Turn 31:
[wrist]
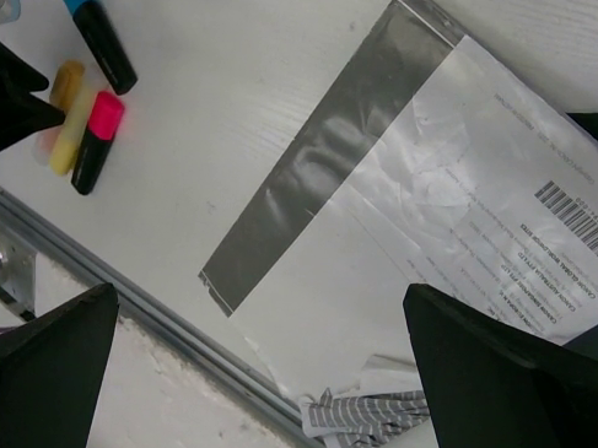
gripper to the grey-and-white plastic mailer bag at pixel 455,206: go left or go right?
right
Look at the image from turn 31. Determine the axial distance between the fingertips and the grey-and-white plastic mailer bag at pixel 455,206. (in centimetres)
about 8.9 cm
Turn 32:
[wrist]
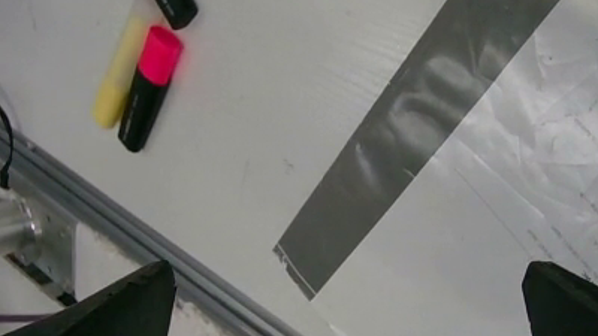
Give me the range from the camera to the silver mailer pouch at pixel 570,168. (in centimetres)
about 25.3 cm
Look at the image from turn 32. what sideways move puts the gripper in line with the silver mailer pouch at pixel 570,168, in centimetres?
right by 9.6 cm
